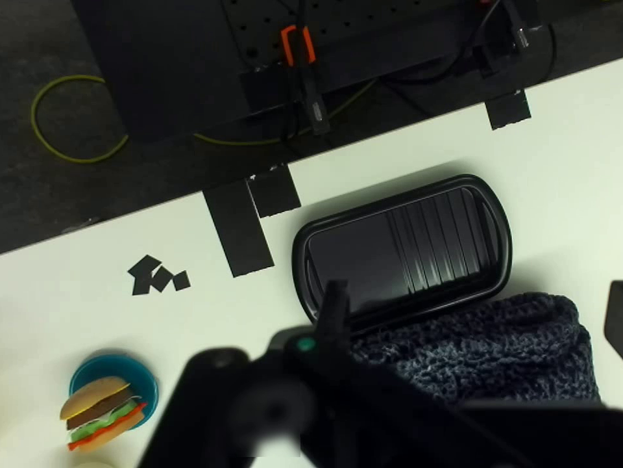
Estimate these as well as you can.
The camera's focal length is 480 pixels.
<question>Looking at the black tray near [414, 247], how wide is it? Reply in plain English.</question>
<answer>The black tray near [414, 247] measures 0.150 metres across.</answer>
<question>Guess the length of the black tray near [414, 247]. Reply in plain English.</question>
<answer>Tip to tip, the black tray near [414, 247] measures about 0.266 metres.</answer>
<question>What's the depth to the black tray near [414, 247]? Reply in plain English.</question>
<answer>In camera coordinates, the black tray near [414, 247] has a depth of 0.581 metres.</answer>
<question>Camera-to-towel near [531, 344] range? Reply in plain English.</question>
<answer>The depth of the towel near [531, 344] is 0.516 metres.</answer>
